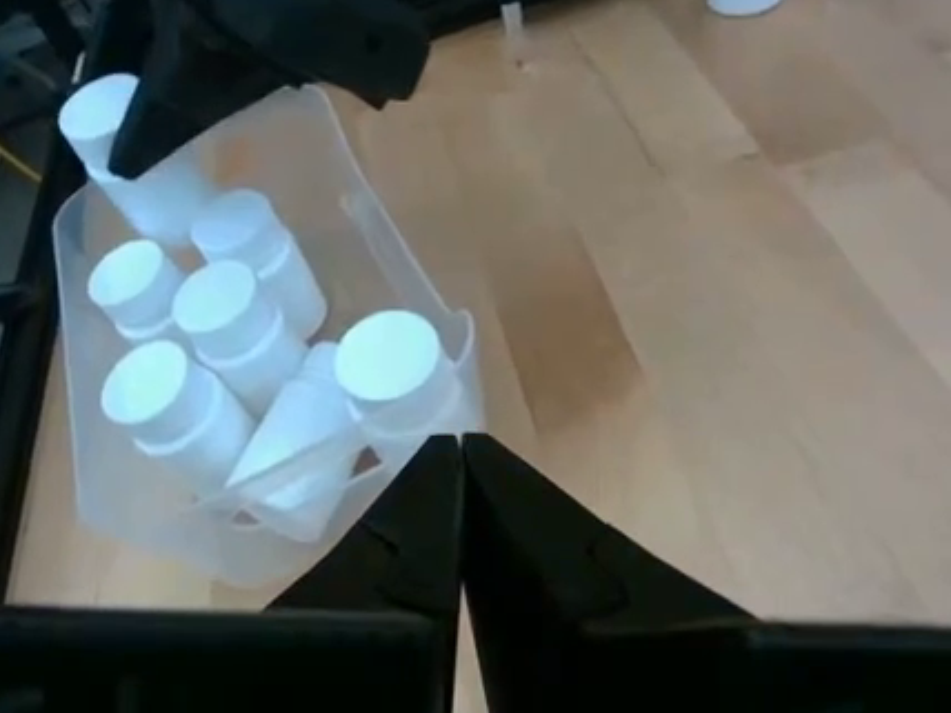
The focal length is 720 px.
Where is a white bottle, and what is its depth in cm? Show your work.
Pixel: (238, 229)
Edge pixels: (210, 205), (326, 302)
Span in pixels = √((326 − 210)² + (302 − 205)²) = 151 px
Actual span ≈ 6.6 cm
Depth = focal length × actual span ÷ span in pixels = 720 × 6.6 ÷ 151 = 31.5 cm
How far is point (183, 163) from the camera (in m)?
0.315
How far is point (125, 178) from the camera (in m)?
0.286
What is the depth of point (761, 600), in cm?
22.8
